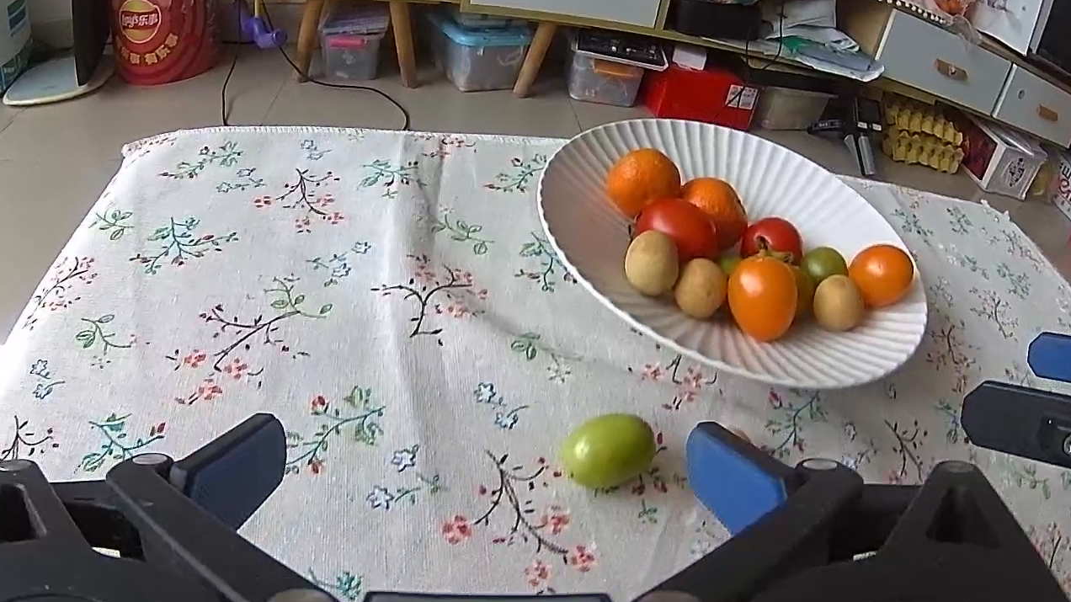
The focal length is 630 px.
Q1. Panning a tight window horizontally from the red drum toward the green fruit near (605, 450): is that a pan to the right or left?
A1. Right.

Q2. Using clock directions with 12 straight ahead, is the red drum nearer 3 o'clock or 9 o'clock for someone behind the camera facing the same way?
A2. 9 o'clock.

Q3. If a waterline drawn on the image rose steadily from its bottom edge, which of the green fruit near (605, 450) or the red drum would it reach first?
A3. The green fruit.

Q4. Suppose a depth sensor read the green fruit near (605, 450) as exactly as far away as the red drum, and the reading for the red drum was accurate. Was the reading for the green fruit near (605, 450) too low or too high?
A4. Too high.

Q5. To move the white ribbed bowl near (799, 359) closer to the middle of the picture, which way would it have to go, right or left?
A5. Left.

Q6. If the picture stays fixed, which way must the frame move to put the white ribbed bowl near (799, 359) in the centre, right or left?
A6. Right.

